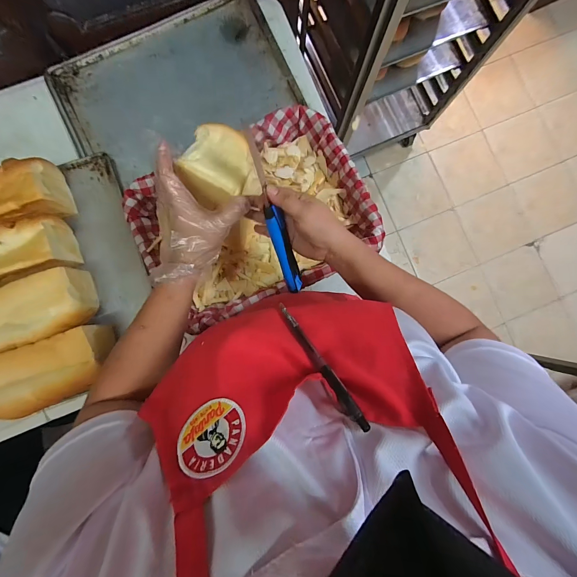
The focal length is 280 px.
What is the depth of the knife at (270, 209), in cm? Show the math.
Edges: (249, 128), (295, 292)
Real size across the line of sight: about 22.6 cm
Size in the image = sqrt((295 - 249)^2 + (292 - 128)^2) = 170 px
Distance from the camera = focal length * real size / size in the image = 280 * 22.6 / 170 = 37.2 cm
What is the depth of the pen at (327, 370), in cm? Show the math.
Edges: (279, 306), (366, 432)
Real size across the line of sight: about 13.1 cm
Size in the image = sqrt((366 - 279)^2 + (432 - 306)^2) = 153 px
Distance from the camera = focal length * real size / size in the image = 280 * 13.1 / 153 = 24.0 cm
